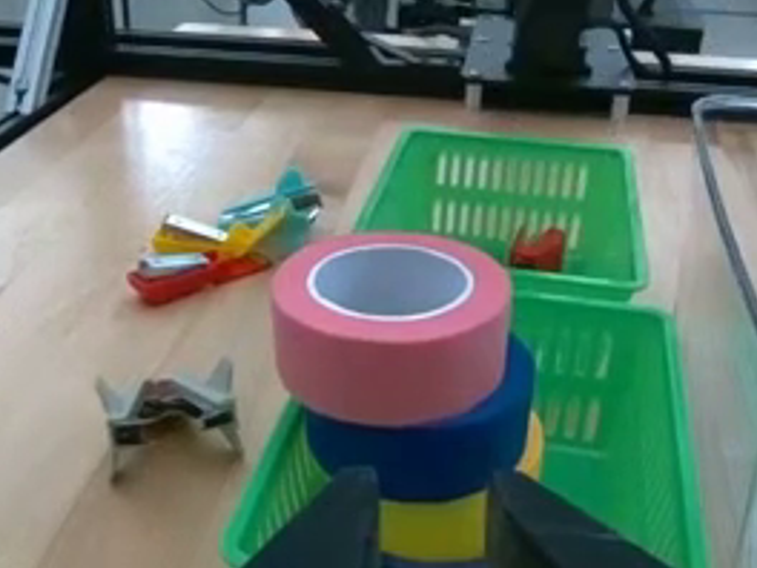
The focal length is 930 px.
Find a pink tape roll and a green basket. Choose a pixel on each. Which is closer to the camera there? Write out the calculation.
Pink tape roll: at (391, 299), depth ≈ 24.0 cm
Green basket: at (606, 394), depth ≈ 33.2 cm
Comparison: 24.0 < 33.2
Closer to the camera: pink tape roll
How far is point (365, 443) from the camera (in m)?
0.229
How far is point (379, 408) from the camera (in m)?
0.221
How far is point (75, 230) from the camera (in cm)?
49.3
